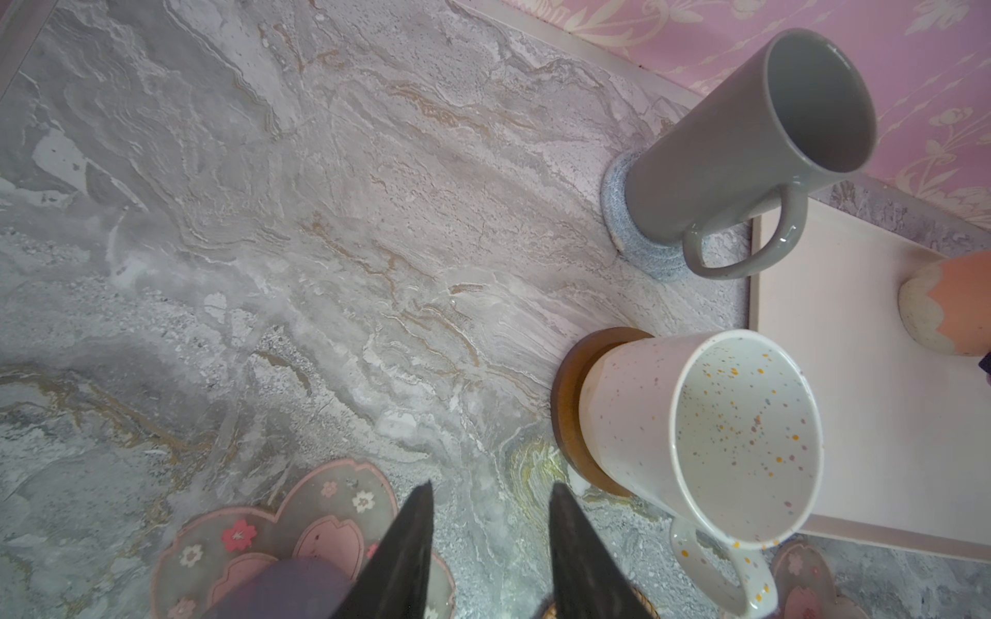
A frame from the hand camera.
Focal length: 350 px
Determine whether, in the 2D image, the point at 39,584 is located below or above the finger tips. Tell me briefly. The point at 39,584 appears below the finger tips in the 2D image.
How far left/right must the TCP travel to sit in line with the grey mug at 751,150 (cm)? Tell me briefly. 14.1 cm right or so.
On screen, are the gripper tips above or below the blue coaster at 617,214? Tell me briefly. The gripper tips appear below the blue coaster at 617,214 in the picture.
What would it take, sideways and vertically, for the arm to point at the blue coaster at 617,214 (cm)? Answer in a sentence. I'd say 10.3 cm right and 2.3 cm up.
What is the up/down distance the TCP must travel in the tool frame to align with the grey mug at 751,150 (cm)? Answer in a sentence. Offset is 7.3 cm up.
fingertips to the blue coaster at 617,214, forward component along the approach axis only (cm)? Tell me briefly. Something like 21.4 cm.
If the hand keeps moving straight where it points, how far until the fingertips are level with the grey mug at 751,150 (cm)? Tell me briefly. Something like 13.7 cm.
